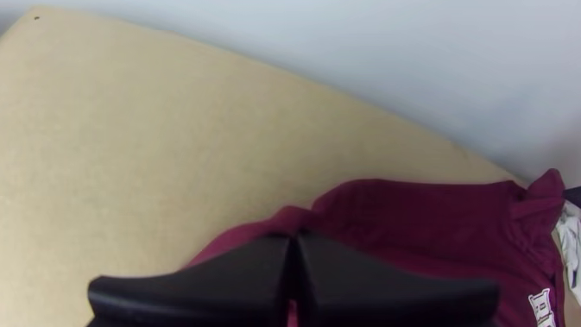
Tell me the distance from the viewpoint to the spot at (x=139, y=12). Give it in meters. Approximately 0.355 meters.
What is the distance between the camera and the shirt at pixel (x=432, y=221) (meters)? The shirt at pixel (x=432, y=221) sits about 0.277 meters away.
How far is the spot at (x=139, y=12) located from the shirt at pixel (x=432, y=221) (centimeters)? About 46.9 centimeters, straight-line.
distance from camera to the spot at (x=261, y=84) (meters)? I'd say 0.281 meters.
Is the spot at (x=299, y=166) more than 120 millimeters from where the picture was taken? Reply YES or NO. YES.
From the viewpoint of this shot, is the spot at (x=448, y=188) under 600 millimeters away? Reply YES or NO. YES.
